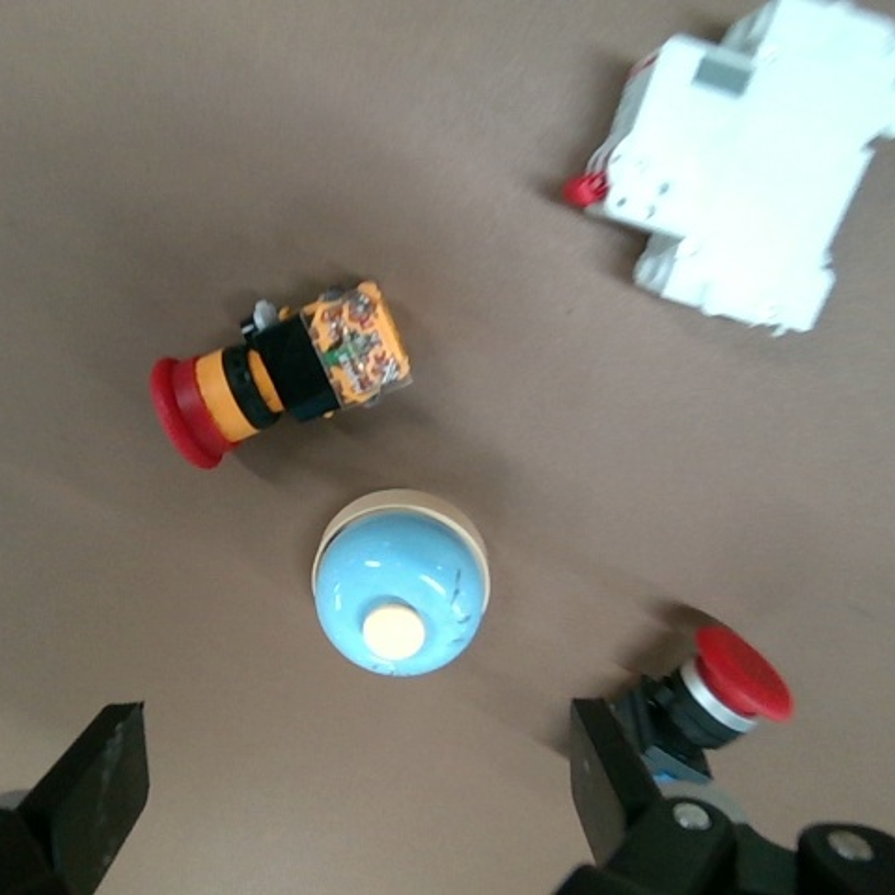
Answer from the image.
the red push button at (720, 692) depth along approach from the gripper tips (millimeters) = 70
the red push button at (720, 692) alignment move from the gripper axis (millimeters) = 116 to the right, then 29 down
